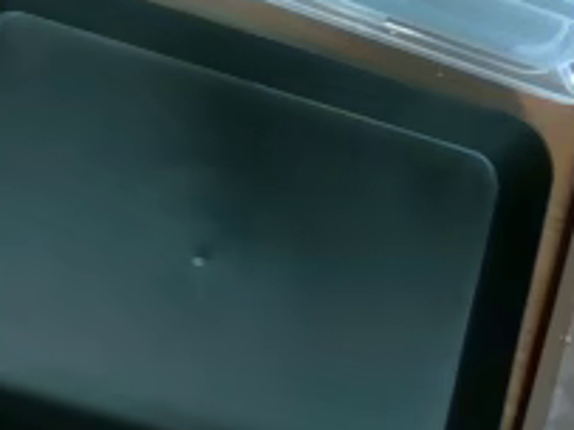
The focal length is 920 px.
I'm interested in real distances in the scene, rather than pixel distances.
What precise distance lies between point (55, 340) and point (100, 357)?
0.066 feet

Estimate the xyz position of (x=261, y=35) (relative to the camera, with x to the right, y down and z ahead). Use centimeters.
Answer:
(-1.2, -8.2, 41.3)

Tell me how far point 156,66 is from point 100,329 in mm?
119

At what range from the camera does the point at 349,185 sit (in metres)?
0.418

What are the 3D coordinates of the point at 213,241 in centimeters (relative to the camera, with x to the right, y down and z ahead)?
(-3.2, 1.1, 40.5)

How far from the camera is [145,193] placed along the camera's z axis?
1.326 feet

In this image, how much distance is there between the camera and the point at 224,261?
1.328 feet

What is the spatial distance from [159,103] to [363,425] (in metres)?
0.167

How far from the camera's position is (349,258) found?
16.24 inches

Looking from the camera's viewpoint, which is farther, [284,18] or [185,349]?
[284,18]

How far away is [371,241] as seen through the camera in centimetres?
41.5

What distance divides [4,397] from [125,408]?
0.050 metres

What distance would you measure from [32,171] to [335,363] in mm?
155

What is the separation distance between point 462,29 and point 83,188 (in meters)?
0.185

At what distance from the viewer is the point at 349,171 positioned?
1.374ft

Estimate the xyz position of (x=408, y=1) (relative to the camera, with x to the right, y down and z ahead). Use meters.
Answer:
(0.054, -0.096, 0.407)

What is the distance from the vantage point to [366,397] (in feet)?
1.328

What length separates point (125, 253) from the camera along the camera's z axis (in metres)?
0.399

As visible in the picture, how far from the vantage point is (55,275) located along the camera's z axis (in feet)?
1.292
